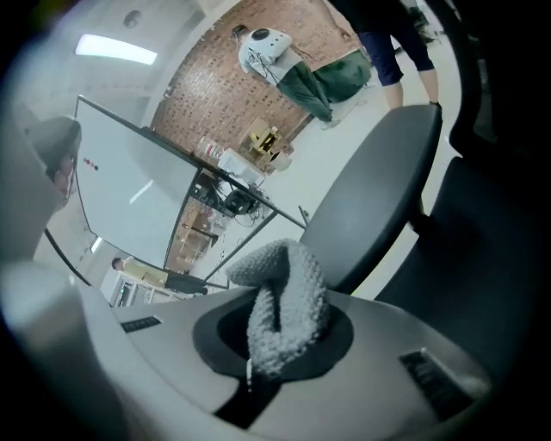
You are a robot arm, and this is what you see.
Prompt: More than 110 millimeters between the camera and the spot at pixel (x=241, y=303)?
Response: no

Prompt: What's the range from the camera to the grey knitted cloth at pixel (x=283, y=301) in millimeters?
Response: 69

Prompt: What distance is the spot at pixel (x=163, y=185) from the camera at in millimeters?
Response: 497

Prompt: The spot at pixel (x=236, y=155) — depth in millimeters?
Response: 1968

